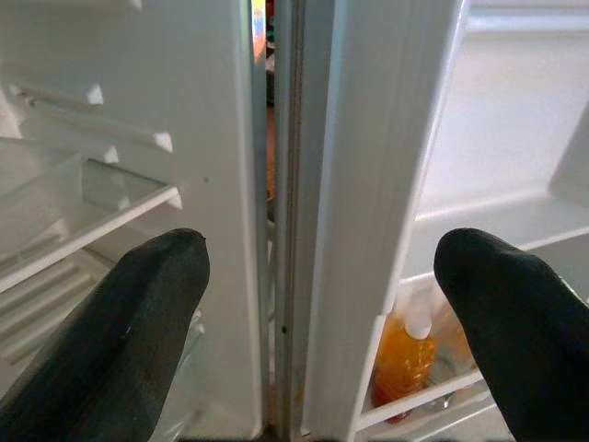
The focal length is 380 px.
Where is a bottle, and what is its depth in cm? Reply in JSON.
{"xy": [406, 354], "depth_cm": 45.3}
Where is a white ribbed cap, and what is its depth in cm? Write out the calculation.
Location: (418, 322)
Edge pixels: (405, 325), (431, 325)
Apparent size = 431 − 405 = 26 px
True size ≈ 2.9 cm
Depth = focal length × true size / apparent size = 380 × 2.9 / 26 = 42.4 cm
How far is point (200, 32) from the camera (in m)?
0.255
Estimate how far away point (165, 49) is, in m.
0.275
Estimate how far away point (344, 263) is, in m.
0.318
